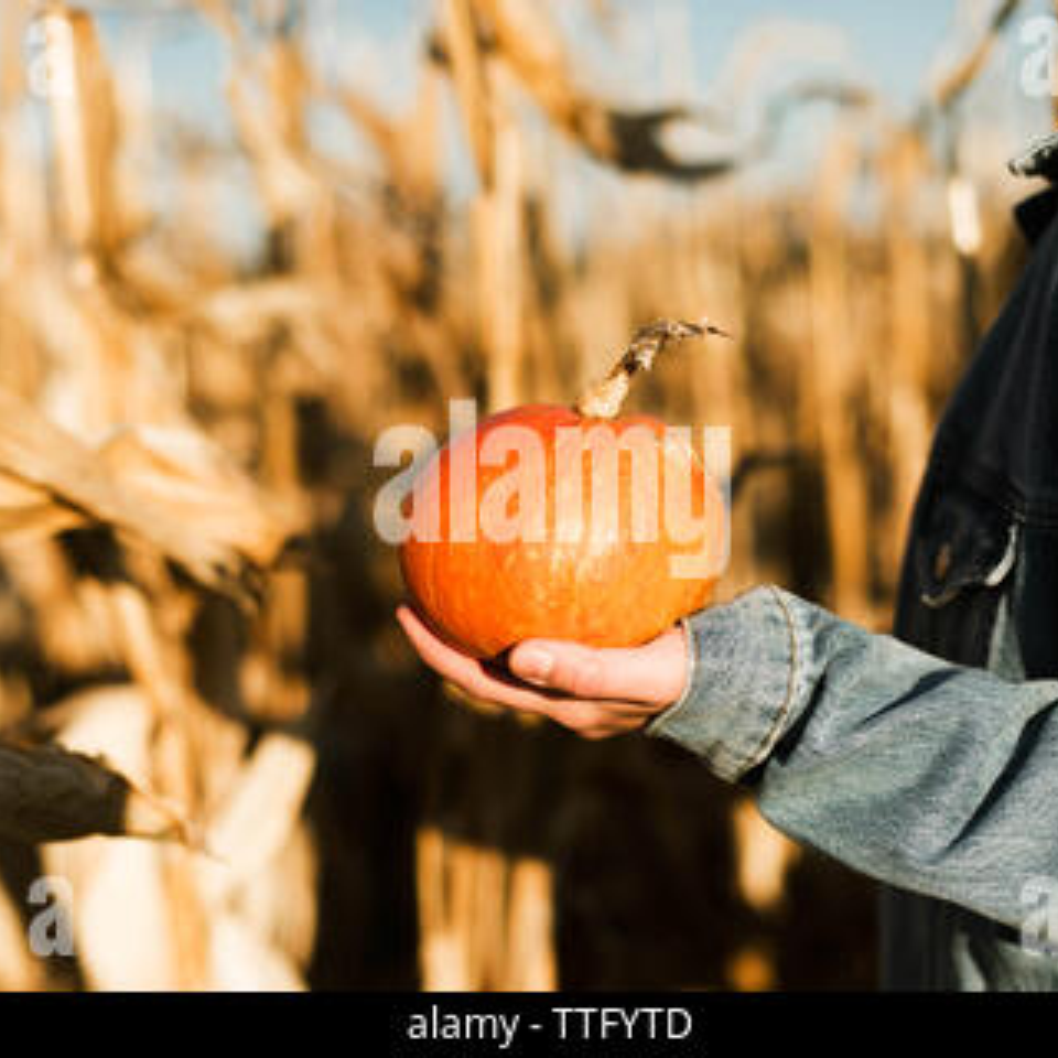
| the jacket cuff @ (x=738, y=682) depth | 665 millimeters |
